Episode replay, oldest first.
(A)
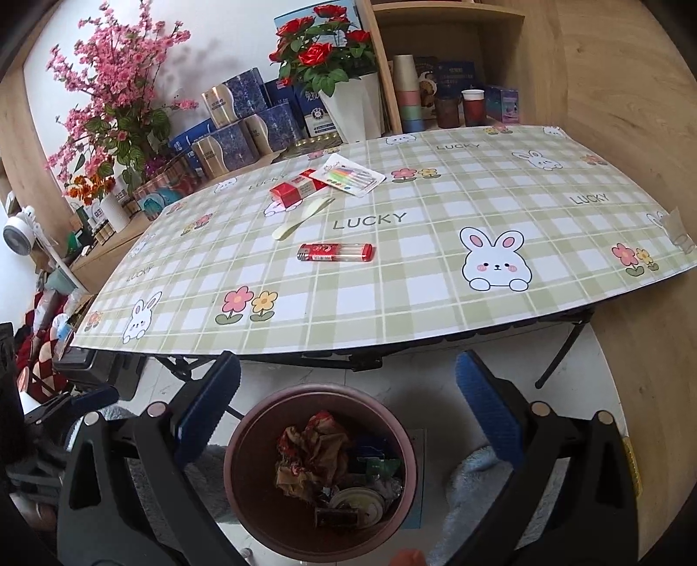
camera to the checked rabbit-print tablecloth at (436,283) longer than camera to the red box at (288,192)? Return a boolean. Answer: False
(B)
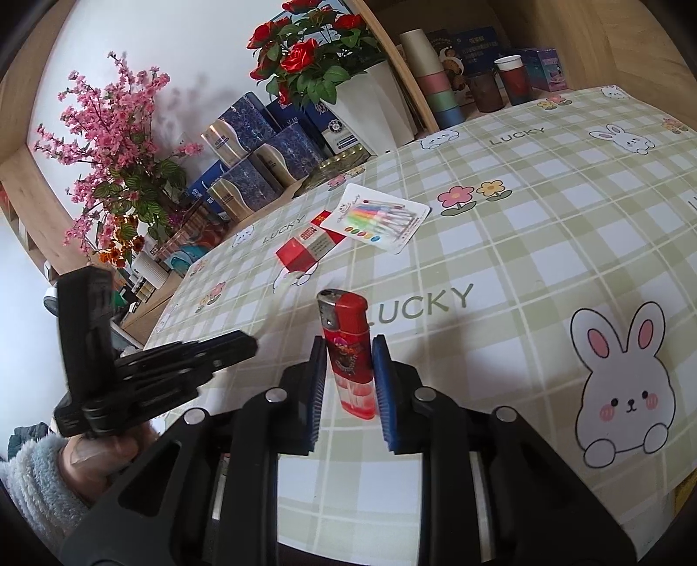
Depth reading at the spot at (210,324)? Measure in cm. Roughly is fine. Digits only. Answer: 37
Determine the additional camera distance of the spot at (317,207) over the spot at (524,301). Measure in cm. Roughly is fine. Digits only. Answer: 30
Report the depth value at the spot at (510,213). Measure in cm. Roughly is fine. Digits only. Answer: 20
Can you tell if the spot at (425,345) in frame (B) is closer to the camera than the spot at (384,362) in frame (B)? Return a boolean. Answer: False
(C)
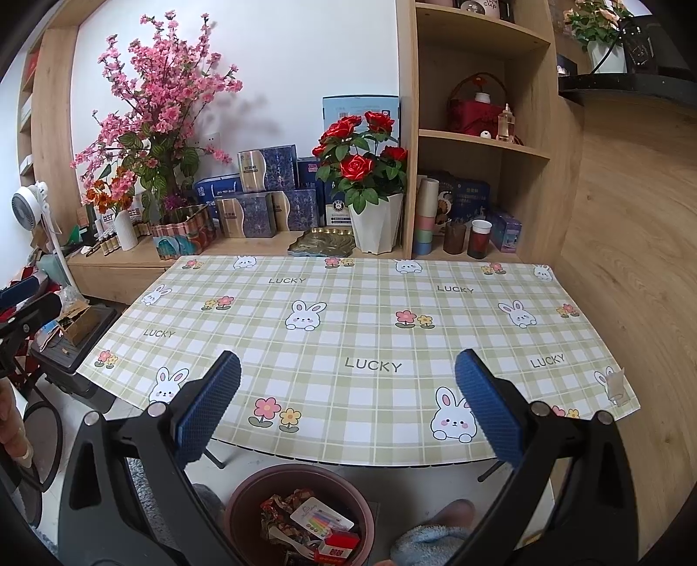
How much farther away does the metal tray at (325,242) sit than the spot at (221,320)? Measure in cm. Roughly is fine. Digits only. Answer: 38
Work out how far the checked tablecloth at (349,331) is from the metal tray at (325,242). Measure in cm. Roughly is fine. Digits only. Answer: 47
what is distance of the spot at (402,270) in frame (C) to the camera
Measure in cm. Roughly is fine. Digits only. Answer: 69
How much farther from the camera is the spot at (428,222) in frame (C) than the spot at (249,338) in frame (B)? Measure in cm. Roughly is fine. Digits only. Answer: 56
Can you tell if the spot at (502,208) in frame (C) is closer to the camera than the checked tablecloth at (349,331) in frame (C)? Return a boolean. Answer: False
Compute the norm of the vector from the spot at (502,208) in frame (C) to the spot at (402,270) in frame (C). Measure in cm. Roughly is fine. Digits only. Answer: 57
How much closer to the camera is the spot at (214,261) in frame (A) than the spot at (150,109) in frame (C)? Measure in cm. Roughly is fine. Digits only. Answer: 31
